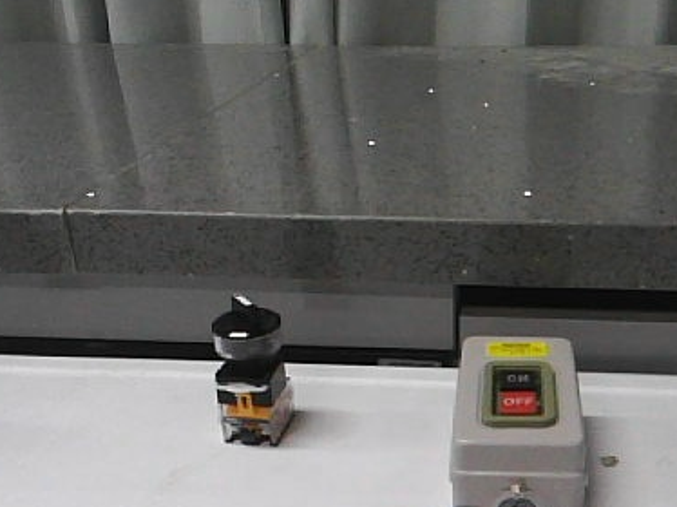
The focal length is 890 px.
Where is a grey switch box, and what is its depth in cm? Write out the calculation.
Location: (516, 442)
Opposite edges: (453, 435), (583, 435)
Size in the image = 583 - 453 = 130 px
Physical size ≈ 5.5 cm
Depth = focal length * physical size / size in the image = 890 * 5.5 / 130 = 37.7 cm
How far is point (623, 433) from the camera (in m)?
0.470
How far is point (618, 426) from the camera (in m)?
0.475
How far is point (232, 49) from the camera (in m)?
1.035
